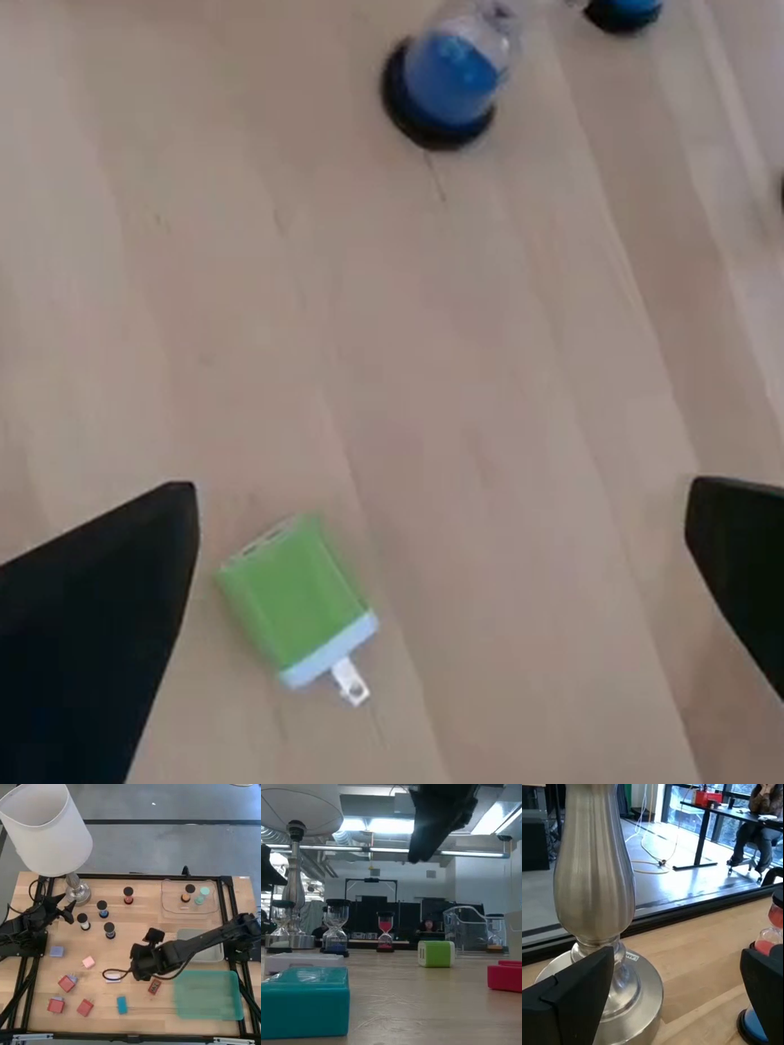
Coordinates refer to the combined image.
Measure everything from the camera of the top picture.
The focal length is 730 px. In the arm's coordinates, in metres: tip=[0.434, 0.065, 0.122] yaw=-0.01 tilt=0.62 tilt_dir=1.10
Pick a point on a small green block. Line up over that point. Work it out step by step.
Small green block: at (292, 600)
Going straight down, the gripper lands at: (307, 521)
Offset right in the image ~ -0.005 m
Offset up in the image ~ -0.021 m
Image right, in the arm's axes = (cos(yaw), sin(yaw)) = (cos(-0.01), sin(-0.01)) = (1.000, -0.010)
Image up, in the arm's axes = (-sin(yaw), cos(yaw)) = (0.010, 1.000)
Move = offset right * image right + offset up * image up = -0.005 * (1.000, -0.010) + (-0.021) * (0.010, 1.000) = (-0.005, -0.021) m
Goal = tip + move = (0.434, 0.065) + (-0.005, -0.021) = (0.429, 0.044) m
Length of the move = sqrt((-0.005)**2 + (-0.021)**2) = 0.022 m
Lined up to begin with (within 0.02 m)? 0.022 >= 0.02, so no
